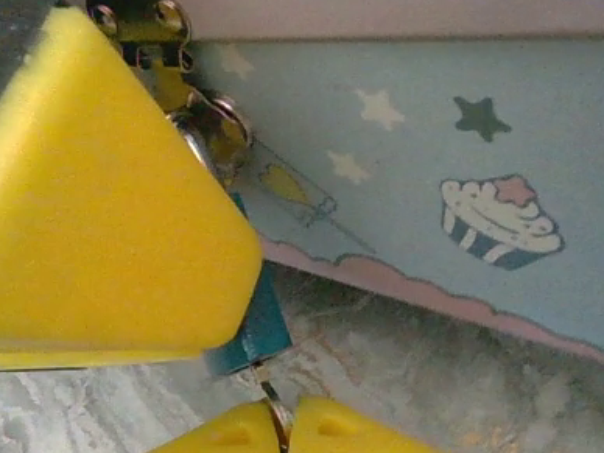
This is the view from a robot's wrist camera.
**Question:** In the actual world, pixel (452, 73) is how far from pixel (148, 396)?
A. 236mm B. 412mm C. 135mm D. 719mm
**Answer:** C. 135mm

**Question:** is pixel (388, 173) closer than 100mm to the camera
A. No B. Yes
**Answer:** B. Yes

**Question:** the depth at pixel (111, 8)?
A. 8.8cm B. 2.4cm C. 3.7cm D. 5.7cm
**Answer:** A. 8.8cm

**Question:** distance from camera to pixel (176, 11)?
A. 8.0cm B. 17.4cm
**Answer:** A. 8.0cm

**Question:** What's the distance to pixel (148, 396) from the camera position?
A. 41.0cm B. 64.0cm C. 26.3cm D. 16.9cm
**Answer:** D. 16.9cm

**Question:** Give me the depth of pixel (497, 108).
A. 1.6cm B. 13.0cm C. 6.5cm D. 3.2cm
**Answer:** C. 6.5cm

